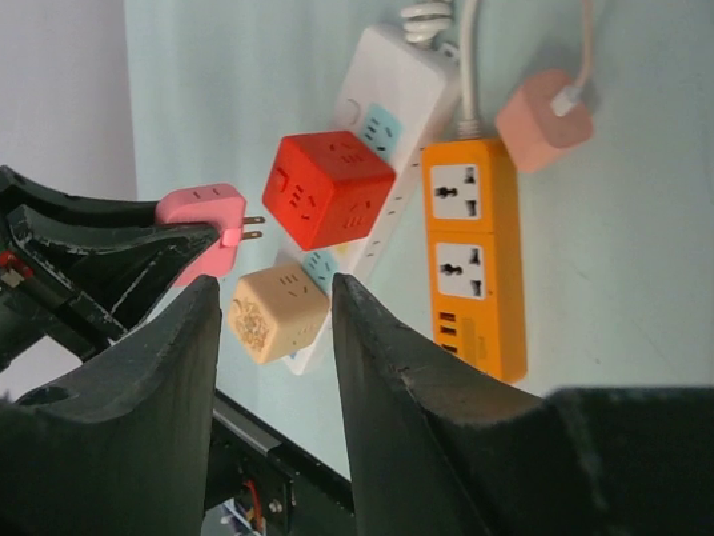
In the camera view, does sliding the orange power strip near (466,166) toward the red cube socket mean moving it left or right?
left
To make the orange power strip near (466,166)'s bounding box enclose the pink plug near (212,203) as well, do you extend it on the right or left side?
left
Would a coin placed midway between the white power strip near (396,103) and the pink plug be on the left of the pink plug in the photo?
no
